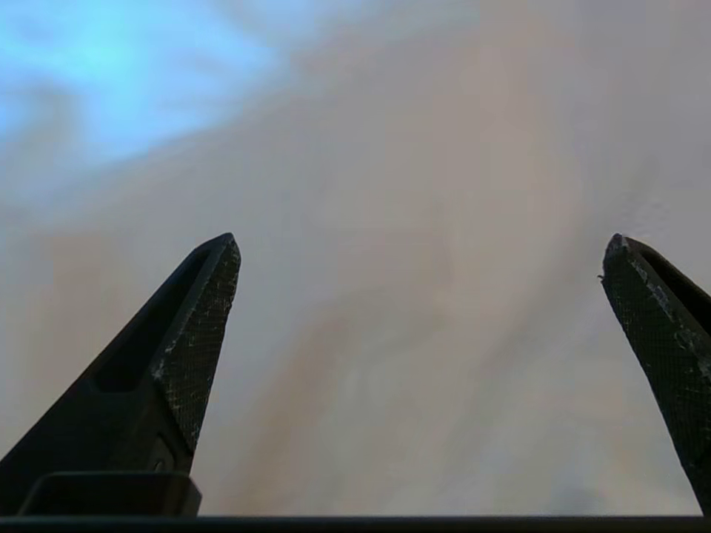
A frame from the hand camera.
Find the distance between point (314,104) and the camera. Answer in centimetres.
From where the picture was taken, point (314,104) is about 34.1 centimetres away.
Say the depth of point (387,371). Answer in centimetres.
The distance from the camera to point (387,371) is 30.8 centimetres.
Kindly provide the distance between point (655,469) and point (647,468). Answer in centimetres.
The estimated distance from point (647,468) to point (655,469) is 0.5 centimetres.
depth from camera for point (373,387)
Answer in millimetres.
The z-distance from the camera to point (373,387) is 308 millimetres.
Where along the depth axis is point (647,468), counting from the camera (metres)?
Measured from the camera, point (647,468) is 0.294 metres away.
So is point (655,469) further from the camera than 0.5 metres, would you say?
Nope.
